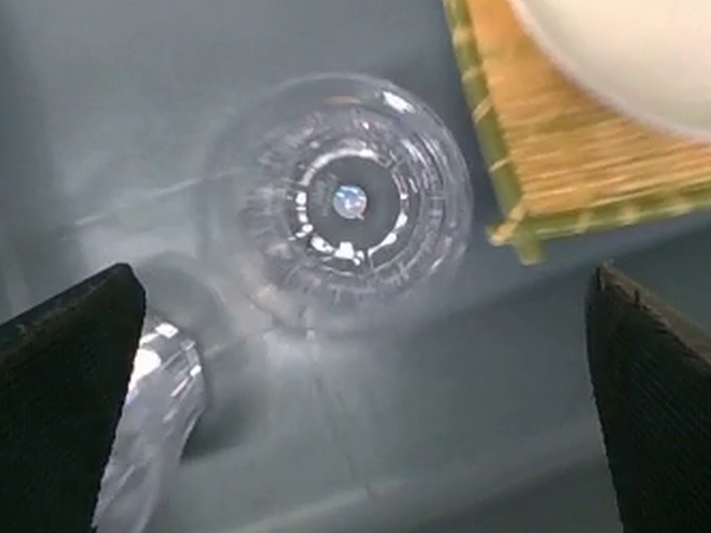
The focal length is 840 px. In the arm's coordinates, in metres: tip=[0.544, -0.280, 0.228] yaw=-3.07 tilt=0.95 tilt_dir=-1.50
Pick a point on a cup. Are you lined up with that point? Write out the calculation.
Cup: at (339, 198)
Spot straight below the gripper: (381, 254)
Offset right in the picture ~ -0.017 m
Offset up in the picture ~ 0.023 m
Picture right, in the arm's axes = (cos(yaw), sin(yaw)) = (cos(-3.07), sin(-3.07)) = (-0.997, -0.072)
Picture up, in the arm's axes = (-sin(yaw), cos(yaw)) = (0.072, -0.997)
Move = offset right * picture right + offset up * picture up = -0.017 * (-0.997, -0.072) + 0.023 * (0.072, -0.997) = (0.019, -0.022) m
New position = tip + move = (0.544, -0.280) + (0.019, -0.022) = (0.563, -0.302) m
Distance to move = sqrt(0.019**2 + (-0.022)**2) = 0.029 m
Lined up (within 0.02 m)? 0.029 >= 0.02, so no
